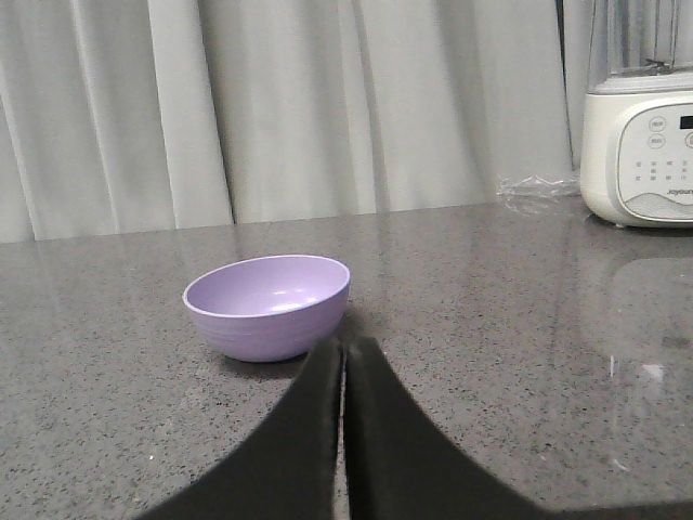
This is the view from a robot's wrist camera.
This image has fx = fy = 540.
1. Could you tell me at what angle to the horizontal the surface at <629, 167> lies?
89°
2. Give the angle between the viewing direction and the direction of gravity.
72°
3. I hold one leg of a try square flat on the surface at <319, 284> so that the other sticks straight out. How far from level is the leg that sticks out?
21°
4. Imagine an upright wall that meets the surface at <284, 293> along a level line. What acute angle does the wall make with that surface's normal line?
55°
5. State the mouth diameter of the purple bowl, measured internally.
0.127 meters
